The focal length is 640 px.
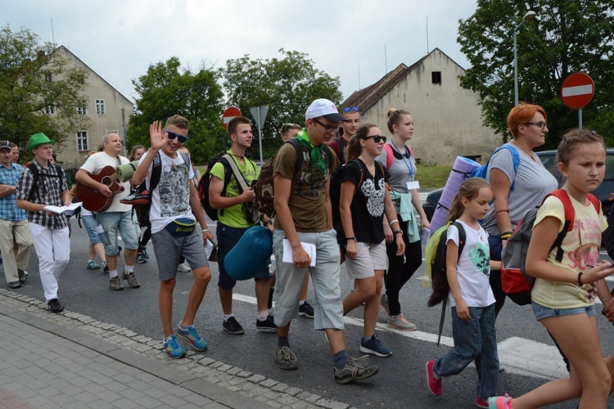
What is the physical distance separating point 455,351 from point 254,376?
1.51m

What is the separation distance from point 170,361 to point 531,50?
2901cm

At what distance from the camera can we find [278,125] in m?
61.1

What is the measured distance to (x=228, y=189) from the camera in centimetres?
550

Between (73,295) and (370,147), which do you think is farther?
(73,295)

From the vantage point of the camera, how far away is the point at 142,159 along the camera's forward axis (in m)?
5.08

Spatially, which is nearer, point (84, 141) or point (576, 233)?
point (576, 233)

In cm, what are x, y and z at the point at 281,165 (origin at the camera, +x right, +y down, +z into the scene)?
(-18, -26, 439)

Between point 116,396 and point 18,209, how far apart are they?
526 centimetres

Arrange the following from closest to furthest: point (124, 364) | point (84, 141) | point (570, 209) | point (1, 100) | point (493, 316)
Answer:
point (570, 209), point (493, 316), point (124, 364), point (1, 100), point (84, 141)

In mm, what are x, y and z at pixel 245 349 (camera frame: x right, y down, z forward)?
(-512, 1205, 5336)

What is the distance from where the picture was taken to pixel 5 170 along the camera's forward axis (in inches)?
337

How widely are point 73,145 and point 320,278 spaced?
63.2 meters

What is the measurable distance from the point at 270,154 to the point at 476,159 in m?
19.8

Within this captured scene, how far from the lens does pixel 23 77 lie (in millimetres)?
48438

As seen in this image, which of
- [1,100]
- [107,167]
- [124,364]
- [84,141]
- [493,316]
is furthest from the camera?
[84,141]

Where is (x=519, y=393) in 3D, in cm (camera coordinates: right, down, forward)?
(137, 122, 414)

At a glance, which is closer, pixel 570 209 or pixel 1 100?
pixel 570 209

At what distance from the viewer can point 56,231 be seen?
6.95m

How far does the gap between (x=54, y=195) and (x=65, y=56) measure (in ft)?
194

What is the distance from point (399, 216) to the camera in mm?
5586

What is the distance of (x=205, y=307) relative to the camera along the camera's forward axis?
6895mm

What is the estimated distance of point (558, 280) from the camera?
2.99 m
